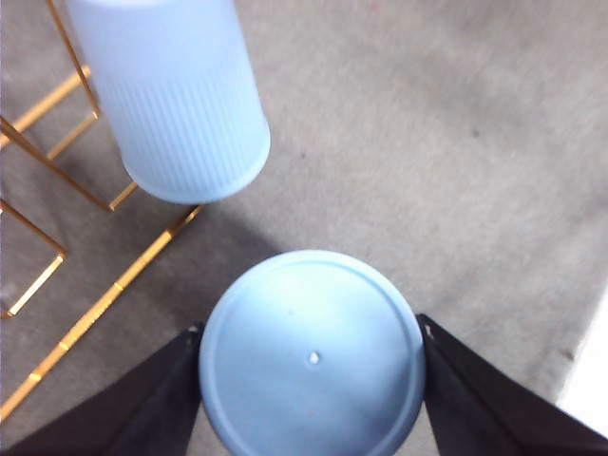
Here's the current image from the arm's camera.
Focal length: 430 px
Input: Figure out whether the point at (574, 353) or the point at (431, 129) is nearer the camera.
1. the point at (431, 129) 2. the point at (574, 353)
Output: 2
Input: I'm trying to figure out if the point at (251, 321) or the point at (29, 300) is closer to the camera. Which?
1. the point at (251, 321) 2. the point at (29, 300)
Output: 1
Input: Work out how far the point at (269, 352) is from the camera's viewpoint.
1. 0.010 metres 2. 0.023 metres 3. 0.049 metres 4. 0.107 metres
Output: 4
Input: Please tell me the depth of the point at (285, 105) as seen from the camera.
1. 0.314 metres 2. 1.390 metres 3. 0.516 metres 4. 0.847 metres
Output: 1
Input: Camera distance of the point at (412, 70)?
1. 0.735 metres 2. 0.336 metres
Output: 2
